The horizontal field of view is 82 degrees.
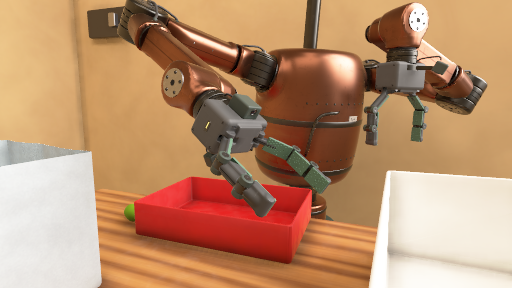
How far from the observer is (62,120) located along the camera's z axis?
1.901 m

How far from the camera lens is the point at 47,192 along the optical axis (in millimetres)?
463

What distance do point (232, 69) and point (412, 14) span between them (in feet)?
1.604

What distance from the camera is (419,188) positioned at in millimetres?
627

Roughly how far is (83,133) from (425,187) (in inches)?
83.57

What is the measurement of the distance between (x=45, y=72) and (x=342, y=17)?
1.737m

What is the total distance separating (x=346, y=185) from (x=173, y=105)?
1216 mm

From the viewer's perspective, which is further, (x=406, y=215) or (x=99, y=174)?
(x=99, y=174)

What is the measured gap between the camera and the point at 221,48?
83.4 centimetres

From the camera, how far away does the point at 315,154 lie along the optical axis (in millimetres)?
988

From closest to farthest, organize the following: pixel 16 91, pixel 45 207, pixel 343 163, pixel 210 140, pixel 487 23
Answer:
pixel 210 140, pixel 45 207, pixel 343 163, pixel 487 23, pixel 16 91

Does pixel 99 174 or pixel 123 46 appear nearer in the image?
pixel 123 46

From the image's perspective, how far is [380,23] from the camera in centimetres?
66.7

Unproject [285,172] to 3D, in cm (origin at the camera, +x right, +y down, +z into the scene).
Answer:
(10.3, 9.9, 102.4)

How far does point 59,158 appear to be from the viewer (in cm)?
47.8

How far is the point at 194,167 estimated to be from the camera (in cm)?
178.7

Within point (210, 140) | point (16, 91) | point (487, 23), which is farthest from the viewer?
point (16, 91)

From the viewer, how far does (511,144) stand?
124.4 cm

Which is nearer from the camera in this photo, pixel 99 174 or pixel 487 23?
pixel 487 23

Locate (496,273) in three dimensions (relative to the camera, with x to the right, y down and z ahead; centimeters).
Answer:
(47.8, 25.7, 58.5)

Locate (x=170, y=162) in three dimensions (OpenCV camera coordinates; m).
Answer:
(-0.535, 0.116, 1.841)

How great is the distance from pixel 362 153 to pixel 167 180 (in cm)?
117.9

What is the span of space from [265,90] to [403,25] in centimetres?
46.9
